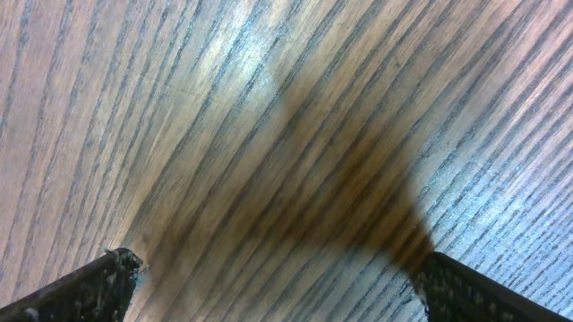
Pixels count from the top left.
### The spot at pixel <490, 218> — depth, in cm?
9.0 centimeters or so.

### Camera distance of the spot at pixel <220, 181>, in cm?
Maybe 9.8 centimeters.

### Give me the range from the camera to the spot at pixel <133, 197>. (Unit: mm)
104 millimeters or so.

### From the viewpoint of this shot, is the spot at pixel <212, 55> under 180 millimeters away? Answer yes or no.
Yes

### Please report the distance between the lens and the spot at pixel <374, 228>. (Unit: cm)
It's about 9.6 centimeters away.

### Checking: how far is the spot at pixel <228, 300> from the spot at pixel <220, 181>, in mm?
Around 47 millimeters, point to point.

